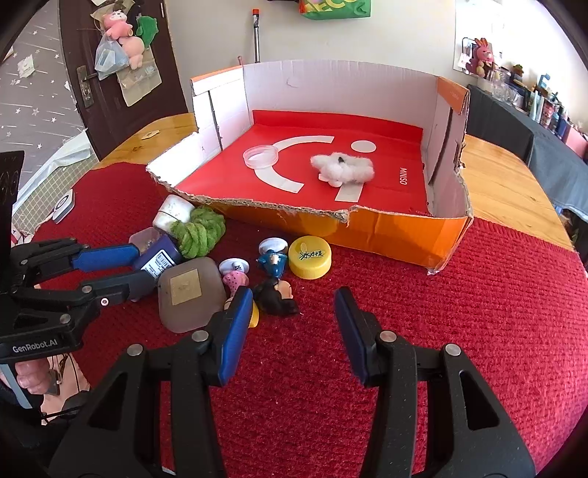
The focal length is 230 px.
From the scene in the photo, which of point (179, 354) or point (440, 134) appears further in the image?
point (440, 134)

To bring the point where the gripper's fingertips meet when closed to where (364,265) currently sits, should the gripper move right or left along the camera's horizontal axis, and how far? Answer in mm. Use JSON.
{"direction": "right", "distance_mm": 50}

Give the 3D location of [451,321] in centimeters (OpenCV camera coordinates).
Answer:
(10.6, 5.8, 11.4)

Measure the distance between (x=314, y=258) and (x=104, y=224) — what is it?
0.27 m

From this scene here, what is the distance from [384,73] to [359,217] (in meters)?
0.23

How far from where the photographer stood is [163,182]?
6.72 inches

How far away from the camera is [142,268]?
0.14 m

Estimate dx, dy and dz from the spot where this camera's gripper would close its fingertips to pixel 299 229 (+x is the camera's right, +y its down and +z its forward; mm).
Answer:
(4, -40, 33)

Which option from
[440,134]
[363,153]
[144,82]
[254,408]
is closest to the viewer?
[254,408]

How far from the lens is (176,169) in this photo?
226mm

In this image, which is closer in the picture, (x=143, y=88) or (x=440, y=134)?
(x=440, y=134)

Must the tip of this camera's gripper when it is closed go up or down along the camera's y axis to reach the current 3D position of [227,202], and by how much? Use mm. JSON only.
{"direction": "up", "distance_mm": 57}

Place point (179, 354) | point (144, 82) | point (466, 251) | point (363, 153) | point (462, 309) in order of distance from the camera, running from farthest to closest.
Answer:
point (144, 82) → point (363, 153) → point (466, 251) → point (462, 309) → point (179, 354)

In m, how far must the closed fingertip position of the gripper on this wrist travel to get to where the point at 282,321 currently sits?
0.02

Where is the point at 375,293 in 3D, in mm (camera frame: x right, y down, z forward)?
(54, 39, 137)

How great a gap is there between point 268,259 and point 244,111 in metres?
0.27

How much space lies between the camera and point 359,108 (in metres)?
0.26

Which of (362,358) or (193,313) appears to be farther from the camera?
(193,313)

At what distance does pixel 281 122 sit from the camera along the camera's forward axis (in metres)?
0.31

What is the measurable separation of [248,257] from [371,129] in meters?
0.24

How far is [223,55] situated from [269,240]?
1497 mm

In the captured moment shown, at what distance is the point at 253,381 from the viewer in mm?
107

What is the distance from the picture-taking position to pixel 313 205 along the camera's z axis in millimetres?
190

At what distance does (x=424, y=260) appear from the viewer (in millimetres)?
137

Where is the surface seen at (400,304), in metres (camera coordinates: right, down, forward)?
(0.071, 0.045, 0.130)

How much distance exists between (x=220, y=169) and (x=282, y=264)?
0.523 feet

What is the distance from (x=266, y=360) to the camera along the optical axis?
116mm
